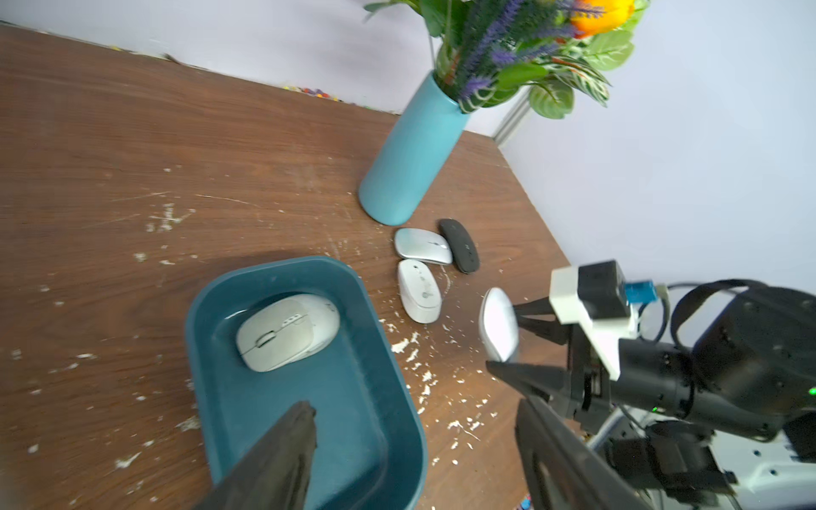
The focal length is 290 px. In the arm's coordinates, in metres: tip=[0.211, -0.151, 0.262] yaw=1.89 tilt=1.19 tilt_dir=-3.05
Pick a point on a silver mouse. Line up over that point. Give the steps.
Silver mouse: at (423, 247)
Where the gripper would land: (278, 462)
Offset right in the picture: about 0.147 m
Offset up in the picture: about 0.277 m
Picture right, in the arm's axes = (cos(yaw), sin(yaw)) = (cos(1.89), sin(1.89)) = (-0.314, 0.949)
Picture up, in the arm's axes = (-sin(yaw), cos(yaw)) = (-0.949, -0.314)
Move = offset right * picture right + offset up * picture up = 0.147 * (-0.314, 0.949) + 0.277 * (-0.949, -0.314) = (-0.309, 0.053) m
Goal = tip + move = (0.211, -0.151) + (-0.309, 0.053) = (-0.098, -0.098) m
Length of the move = sqrt((-0.309)^2 + 0.053^2) = 0.314 m
Already lined up (within 0.02 m)? 0.314 >= 0.02, so no
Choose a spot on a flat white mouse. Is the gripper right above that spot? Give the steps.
Flat white mouse: at (419, 291)
Where the gripper would land: (278, 462)
Offset right in the picture: about 0.134 m
Offset up in the picture: about 0.191 m
Picture right, in the arm's axes = (cos(yaw), sin(yaw)) = (cos(1.89), sin(1.89)) = (-0.314, 0.949)
Picture up, in the arm's axes = (-sin(yaw), cos(yaw)) = (-0.949, -0.314)
Move = offset right * picture right + offset up * picture up = 0.134 * (-0.314, 0.949) + 0.191 * (-0.949, -0.314) = (-0.223, 0.067) m
Goal = tip + move = (0.211, -0.151) + (-0.223, 0.067) = (-0.012, -0.084) m
Length of the move = sqrt((-0.223)^2 + 0.067^2) = 0.233 m
Lined up (within 0.02 m)? 0.233 >= 0.02, so no
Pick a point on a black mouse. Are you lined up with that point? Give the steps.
Black mouse: at (459, 245)
Where the gripper would land: (278, 462)
Offset right in the picture: about 0.221 m
Offset up in the picture: about 0.305 m
Picture right, in the arm's axes = (cos(yaw), sin(yaw)) = (cos(1.89), sin(1.89)) = (-0.314, 0.949)
Picture up, in the arm's axes = (-sin(yaw), cos(yaw)) = (-0.949, -0.314)
Move = offset right * picture right + offset up * picture up = 0.221 * (-0.314, 0.949) + 0.305 * (-0.949, -0.314) = (-0.359, 0.114) m
Goal = tip + move = (0.211, -0.151) + (-0.359, 0.114) = (-0.148, -0.037) m
Length of the move = sqrt((-0.359)^2 + 0.114^2) = 0.377 m
Lined up (within 0.02 m)? 0.377 >= 0.02, so no
